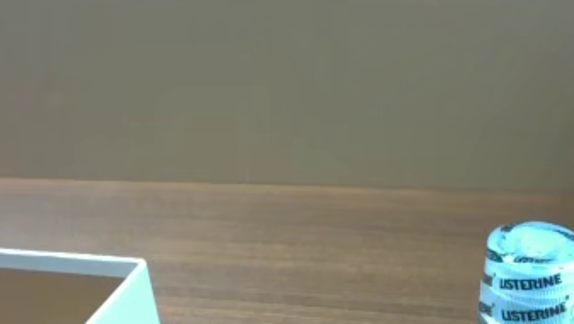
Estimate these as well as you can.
What's the distance from my viewpoint to point (346, 62)? Reply in plain English. Point (346, 62) sits about 57.8 cm away.
What's the distance from my viewpoint to point (181, 227)? Reply in plain English. Point (181, 227) sits about 57.4 cm away.
What's the distance from my viewpoint to point (135, 162)? Reply in plain English. Point (135, 162) sits about 68.8 cm away.
